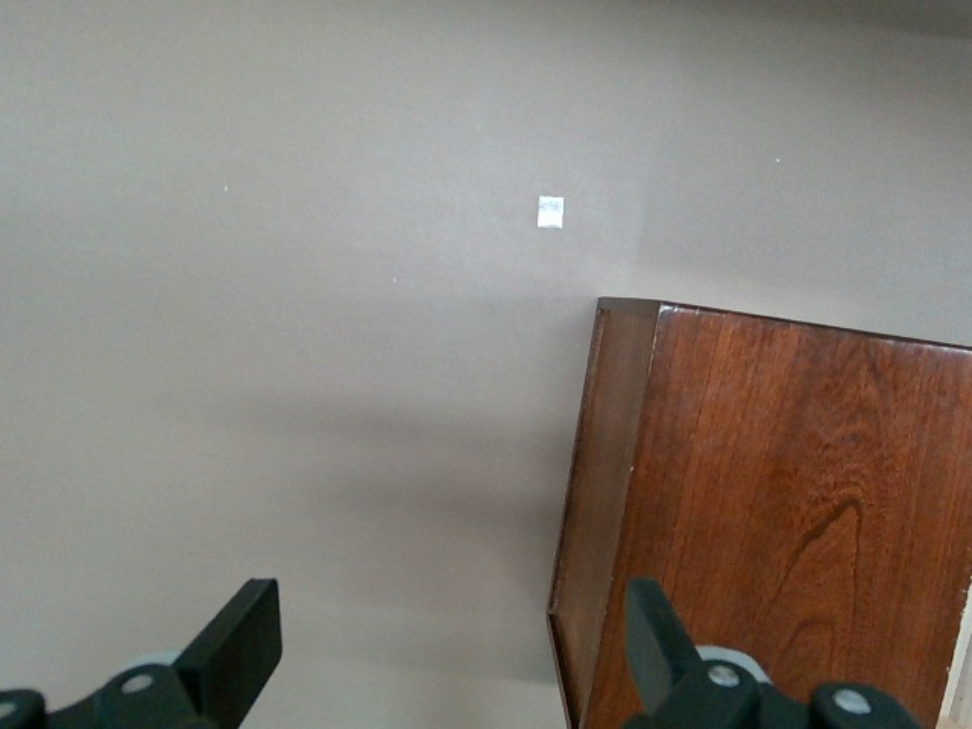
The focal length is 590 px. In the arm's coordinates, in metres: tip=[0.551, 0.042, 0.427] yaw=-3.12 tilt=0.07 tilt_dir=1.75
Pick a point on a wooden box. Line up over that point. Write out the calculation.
Wooden box: pixel (775, 467)
Going straight down, the gripper lands at: (476, 366)
Error right in the picture ~ 0.204 m
Error up in the picture ~ -0.042 m
Picture right, in the arm's axes = (cos(yaw), sin(yaw)) = (cos(-3.12), sin(-3.12)) = (-1.000, -0.022)
Picture up, in the arm's axes = (-sin(yaw), cos(yaw)) = (0.022, -1.000)
Move = error right * picture right + error up * picture up = 0.204 * (-1.000, -0.022) + (-0.042) * (0.022, -1.000) = (-0.205, 0.038) m
New position = tip + move = (0.551, 0.042) + (-0.205, 0.038) = (0.346, 0.080) m
Length of the move = sqrt((-0.205)**2 + 0.038**2) = 0.208 m
Lined up before the move (within 0.02 m)? 0.208 >= 0.02, so no
